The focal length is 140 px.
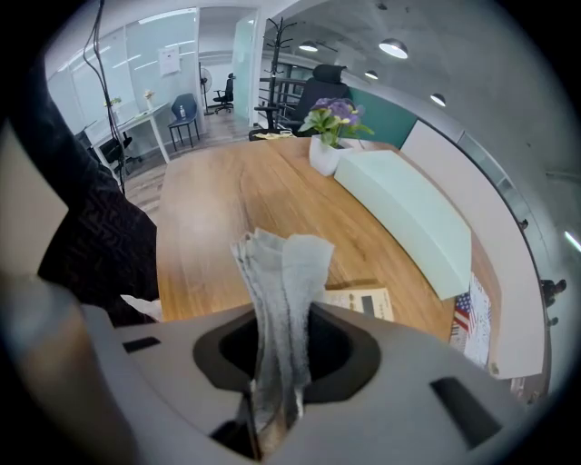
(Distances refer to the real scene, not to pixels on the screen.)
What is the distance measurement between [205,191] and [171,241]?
10.1 centimetres

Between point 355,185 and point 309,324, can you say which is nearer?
point 309,324

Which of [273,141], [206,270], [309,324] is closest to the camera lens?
[309,324]

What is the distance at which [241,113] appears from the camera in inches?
82.93

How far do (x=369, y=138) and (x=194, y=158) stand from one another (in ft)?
3.384

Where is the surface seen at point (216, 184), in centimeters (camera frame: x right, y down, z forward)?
(-13.3, -8.5, 21.9)

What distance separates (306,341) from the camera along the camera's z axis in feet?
0.259

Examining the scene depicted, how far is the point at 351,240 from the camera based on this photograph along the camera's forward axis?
20.1 centimetres

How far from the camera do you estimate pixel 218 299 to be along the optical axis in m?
0.130

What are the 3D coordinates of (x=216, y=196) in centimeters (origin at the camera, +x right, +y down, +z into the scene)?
(-12.2, -5.9, 20.4)

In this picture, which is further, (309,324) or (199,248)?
(199,248)

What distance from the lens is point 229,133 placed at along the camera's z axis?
5.837 ft

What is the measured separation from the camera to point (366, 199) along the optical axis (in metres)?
0.240

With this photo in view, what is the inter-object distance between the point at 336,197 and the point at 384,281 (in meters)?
0.166

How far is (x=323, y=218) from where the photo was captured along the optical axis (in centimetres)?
21.5

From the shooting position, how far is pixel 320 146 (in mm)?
244

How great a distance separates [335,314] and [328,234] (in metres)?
0.135
